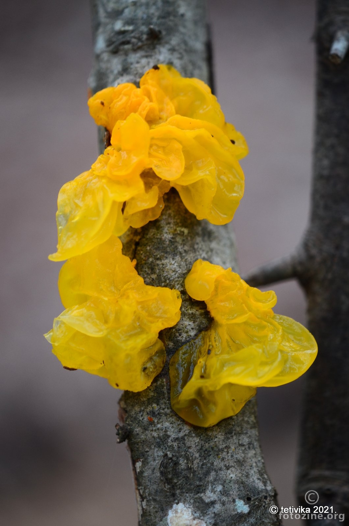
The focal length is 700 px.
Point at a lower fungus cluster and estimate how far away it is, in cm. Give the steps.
Location: (234, 347)
Edge pixels: (198, 425), (260, 291)
Apparent span = √((260 - 198)² + (425 - 291)²) = 148 px
Real span ≈ 2.8 cm
Depth = focal length · real span / apparent span = 700 · 2.8 / 148 = 13.2 cm
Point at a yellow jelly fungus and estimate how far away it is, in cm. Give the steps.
Location: (152, 161)
Edge pixels: (49, 256), (219, 107)
Apparent span = √((219 - 49)² + (256 - 107)²) = 226 px
Real span ≈ 4.4 cm
Depth = focal length · real span / apparent span = 700 · 4.4 / 226 = 13.6 cm
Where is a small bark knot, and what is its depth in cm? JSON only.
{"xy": [175, 470], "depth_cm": 12.7}
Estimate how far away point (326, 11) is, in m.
0.187
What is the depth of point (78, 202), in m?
0.132
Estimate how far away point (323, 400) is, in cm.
19.3
